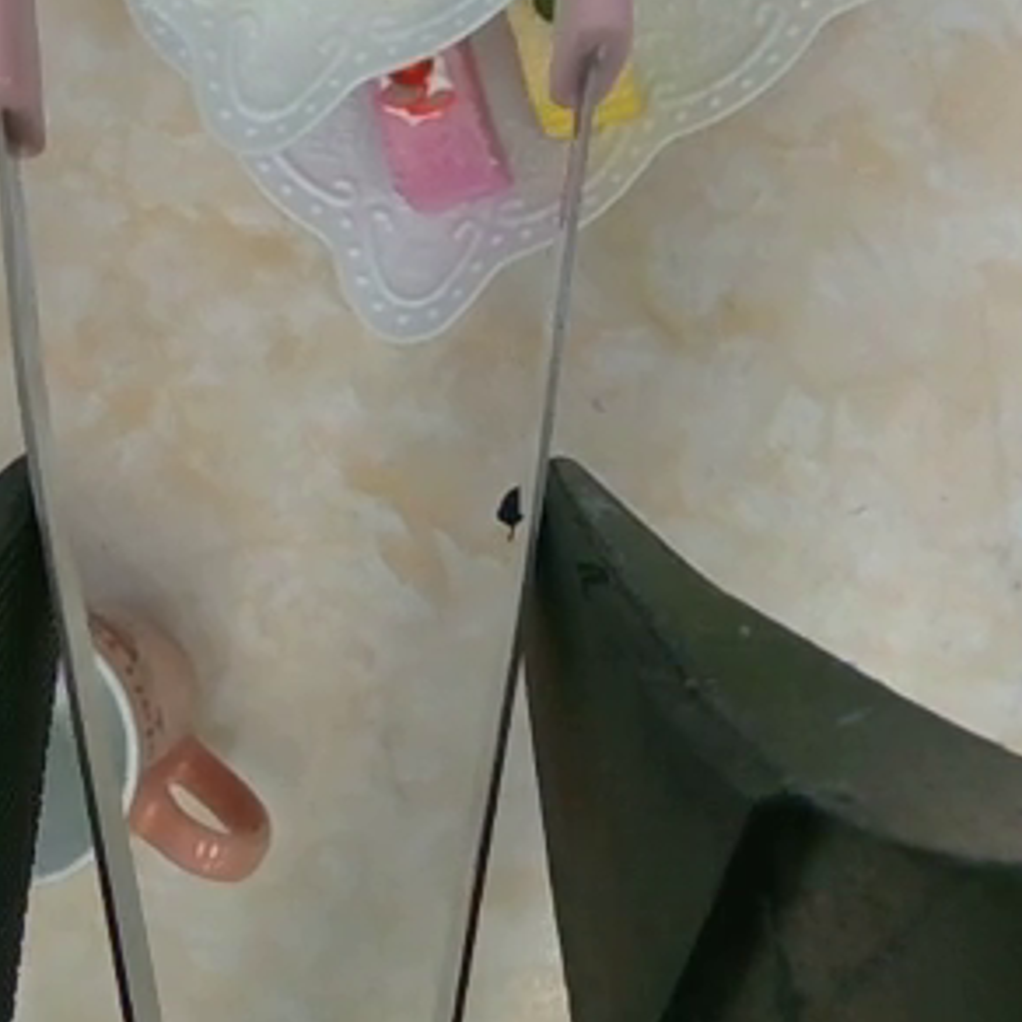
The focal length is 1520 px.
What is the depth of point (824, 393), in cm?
41.6
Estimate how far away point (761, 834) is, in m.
0.07
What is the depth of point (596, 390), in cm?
43.1
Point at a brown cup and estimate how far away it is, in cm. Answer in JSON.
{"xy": [211, 845], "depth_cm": 37.7}
